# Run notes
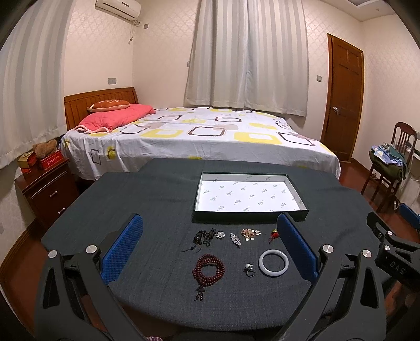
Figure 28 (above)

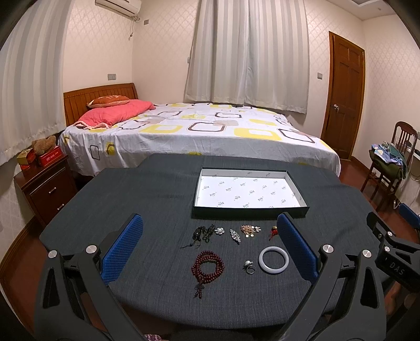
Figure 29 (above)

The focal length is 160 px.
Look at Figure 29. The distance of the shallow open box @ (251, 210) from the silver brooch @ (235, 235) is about seventy-seven millimetres.
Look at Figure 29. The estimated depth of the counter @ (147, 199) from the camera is four hundred sixty millimetres.
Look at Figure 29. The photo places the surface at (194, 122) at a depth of one thousand eighty-eight millimetres.
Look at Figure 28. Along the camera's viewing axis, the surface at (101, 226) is three hundred sixty-one millimetres out.
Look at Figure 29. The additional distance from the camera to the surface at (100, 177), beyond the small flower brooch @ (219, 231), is one hundred ninety-three millimetres.
